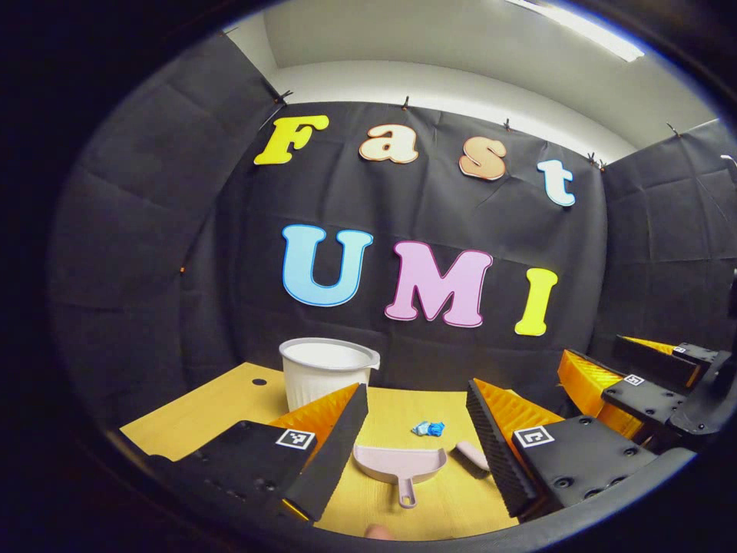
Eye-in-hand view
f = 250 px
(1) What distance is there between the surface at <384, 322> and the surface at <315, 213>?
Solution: approx. 47.5 cm
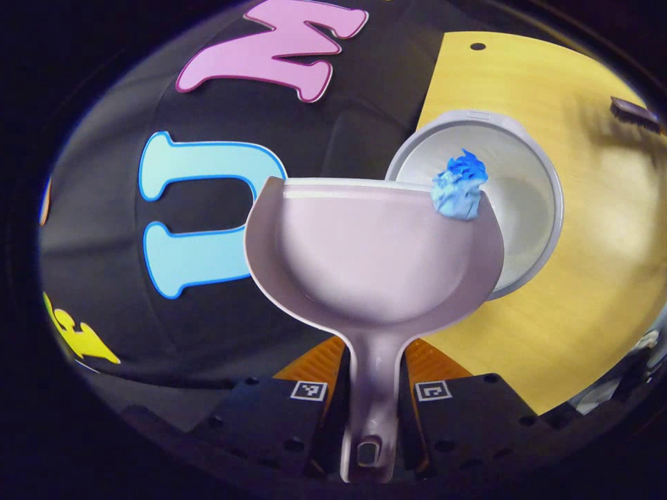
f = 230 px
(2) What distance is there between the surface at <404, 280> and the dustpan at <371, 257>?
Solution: approx. 3.2 cm
